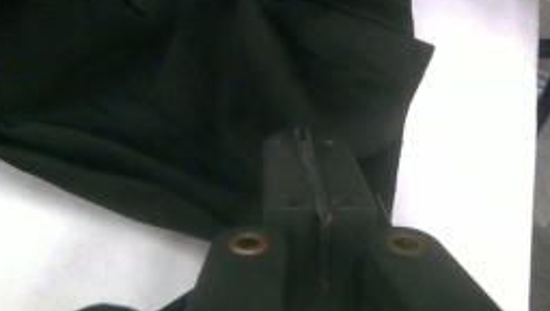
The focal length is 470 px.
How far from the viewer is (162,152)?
0.12 metres

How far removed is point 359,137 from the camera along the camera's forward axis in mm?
149

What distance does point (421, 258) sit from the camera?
0.07m

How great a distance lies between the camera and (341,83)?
15.6cm

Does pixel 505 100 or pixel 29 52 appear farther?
pixel 505 100

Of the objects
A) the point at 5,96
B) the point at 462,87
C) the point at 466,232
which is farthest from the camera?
the point at 462,87

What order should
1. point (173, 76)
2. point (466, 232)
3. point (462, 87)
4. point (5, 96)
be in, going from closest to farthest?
point (5, 96), point (173, 76), point (466, 232), point (462, 87)

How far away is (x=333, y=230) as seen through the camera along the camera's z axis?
0.255 ft

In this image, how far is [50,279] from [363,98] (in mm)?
106

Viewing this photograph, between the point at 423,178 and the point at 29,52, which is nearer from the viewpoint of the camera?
the point at 29,52

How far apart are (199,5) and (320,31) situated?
43 millimetres

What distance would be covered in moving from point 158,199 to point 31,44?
0.168 feet

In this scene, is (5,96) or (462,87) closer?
(5,96)

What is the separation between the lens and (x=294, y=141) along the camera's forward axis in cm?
11.1

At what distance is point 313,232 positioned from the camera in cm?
8.0

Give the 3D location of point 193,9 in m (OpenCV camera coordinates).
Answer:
(-0.026, -0.047, 0.148)

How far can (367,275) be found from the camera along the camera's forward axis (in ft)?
0.24

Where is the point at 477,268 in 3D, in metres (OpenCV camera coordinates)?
(0.064, 0.036, 0.152)

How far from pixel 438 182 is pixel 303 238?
9.5cm

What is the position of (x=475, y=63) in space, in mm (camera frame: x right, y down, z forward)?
(81, -37, 191)

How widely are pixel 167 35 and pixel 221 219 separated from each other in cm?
6.2

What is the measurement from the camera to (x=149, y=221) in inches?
4.03

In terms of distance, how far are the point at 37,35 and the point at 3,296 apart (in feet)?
0.21
